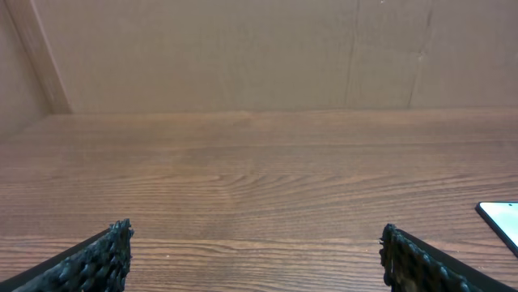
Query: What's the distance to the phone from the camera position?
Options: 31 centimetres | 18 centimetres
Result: 31 centimetres
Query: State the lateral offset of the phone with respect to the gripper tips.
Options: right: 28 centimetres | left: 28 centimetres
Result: right: 28 centimetres
